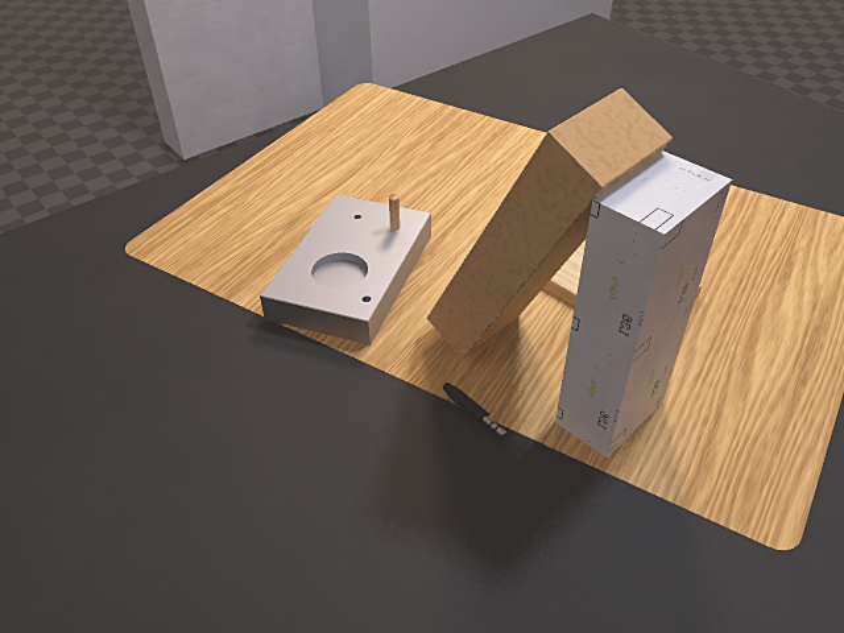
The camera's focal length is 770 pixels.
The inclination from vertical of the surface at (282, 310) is 0 degrees.
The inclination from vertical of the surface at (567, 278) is 90 degrees.
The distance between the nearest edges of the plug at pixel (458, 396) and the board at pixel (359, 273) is 2.0in.
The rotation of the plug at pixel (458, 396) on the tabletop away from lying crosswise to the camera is 49 degrees.
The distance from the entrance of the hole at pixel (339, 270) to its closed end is 0.2in.
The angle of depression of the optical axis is 43 degrees.
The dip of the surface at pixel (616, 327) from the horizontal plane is 90 degrees.
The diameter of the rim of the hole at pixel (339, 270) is 1.3in.
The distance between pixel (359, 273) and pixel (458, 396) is 4.1in.
